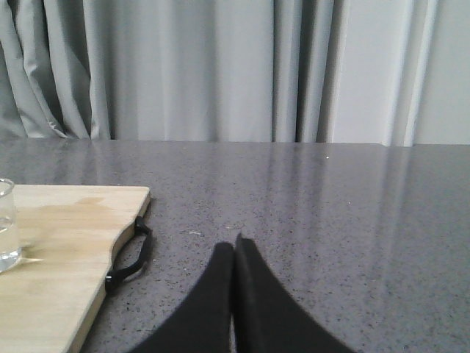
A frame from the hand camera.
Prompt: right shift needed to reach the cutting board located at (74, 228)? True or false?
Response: False

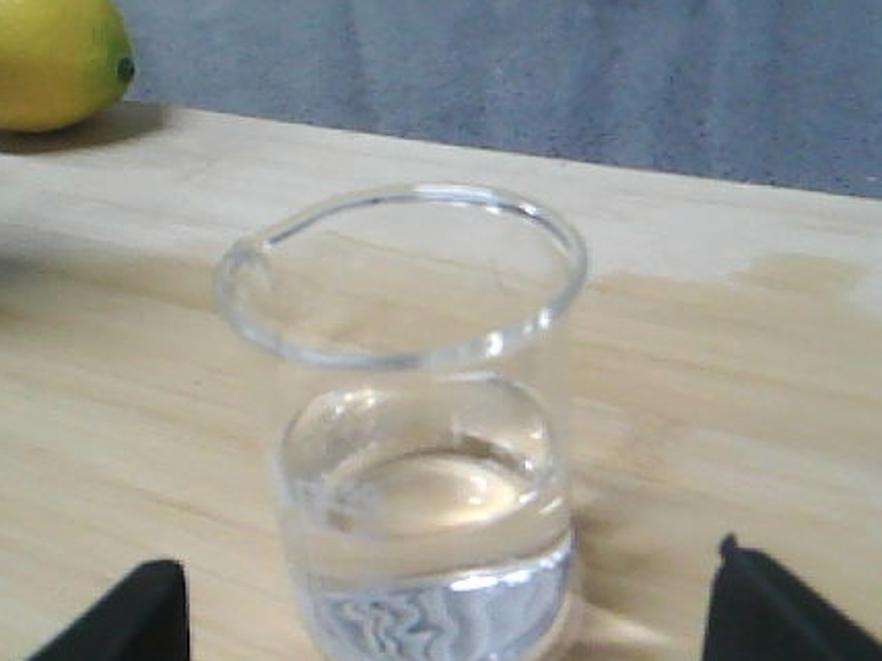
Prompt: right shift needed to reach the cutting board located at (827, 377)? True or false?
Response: True

